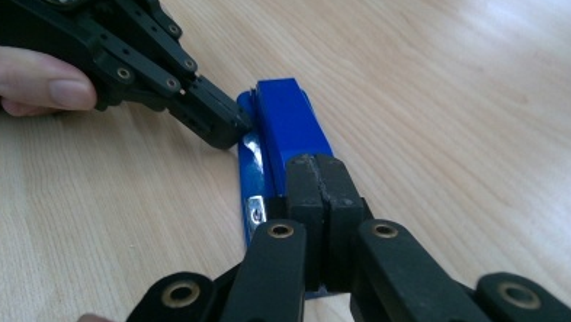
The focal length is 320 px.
Point (x=545, y=81) and the stapler seen at (x=288, y=125) are 23.6cm apart.
The picture puts point (x=307, y=171) at a depth of 9.1cm.
The straight-line distance between point (x=125, y=245) and point (x=207, y=16) is 21.3cm.
Looking through the camera, the stapler seen at (x=288, y=125) is about 16.1cm away.
Point (x=207, y=16) is at a depth of 28.4cm.
